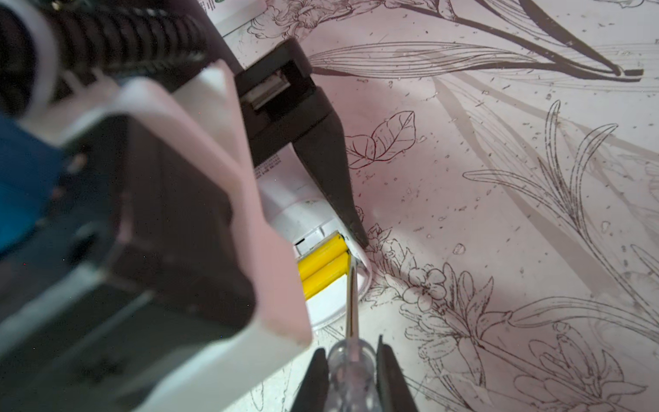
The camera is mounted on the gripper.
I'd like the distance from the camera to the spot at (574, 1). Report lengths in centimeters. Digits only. 18.7
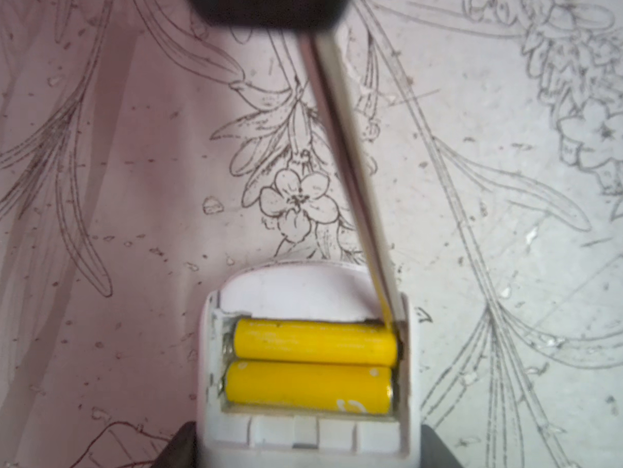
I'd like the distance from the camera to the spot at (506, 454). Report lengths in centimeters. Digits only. 9.3
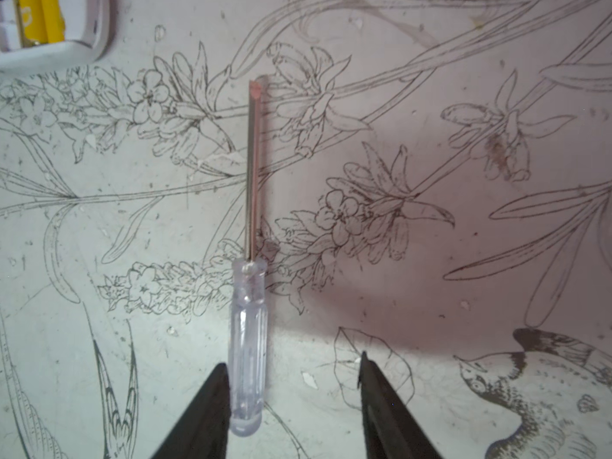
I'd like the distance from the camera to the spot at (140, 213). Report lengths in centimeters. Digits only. 13.8
